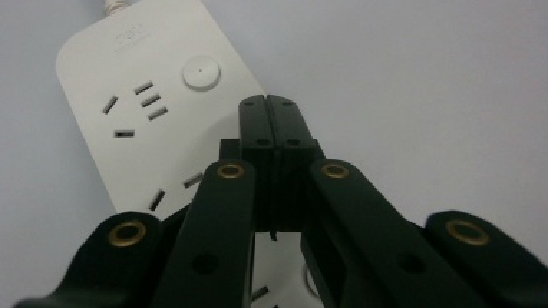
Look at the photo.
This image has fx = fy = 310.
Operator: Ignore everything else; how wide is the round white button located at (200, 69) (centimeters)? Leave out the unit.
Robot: 1.5
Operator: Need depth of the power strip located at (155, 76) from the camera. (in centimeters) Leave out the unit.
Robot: 12.5
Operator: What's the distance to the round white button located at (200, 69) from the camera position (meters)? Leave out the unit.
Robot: 0.123
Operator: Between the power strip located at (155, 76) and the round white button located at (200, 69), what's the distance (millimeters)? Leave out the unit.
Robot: 18
